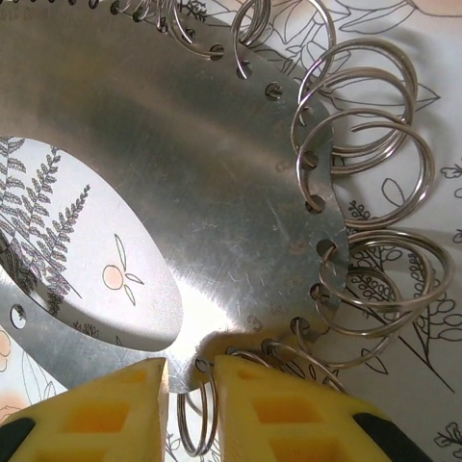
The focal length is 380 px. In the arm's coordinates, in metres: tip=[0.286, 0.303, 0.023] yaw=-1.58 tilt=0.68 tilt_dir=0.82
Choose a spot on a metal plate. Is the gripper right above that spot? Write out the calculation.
Metal plate: at (78, 79)
Spot straight below the gripper: (207, 362)
Error right in the image ≈ -0.043 m
Error up in the image ≈ 0.084 m
Image right, in the arm's axes = (cos(yaw), sin(yaw)) = (cos(-1.58), sin(-1.58)) = (-0.009, -1.000)
Image up, in the arm's axes = (-sin(yaw), cos(yaw)) = (1.000, -0.009)
Move = error right × image right + error up × image up = -0.043 × (-0.009, -1.000) + 0.084 × (1.000, -0.009) = (0.084, 0.042) m
Target = tip + move = (0.286, 0.303) + (0.084, 0.042) = (0.370, 0.345) m
Distance to move = √(0.084² + 0.042²) = 0.094 m
Lined up (within 0.02 m)? 0.094 ≥ 0.02, so no
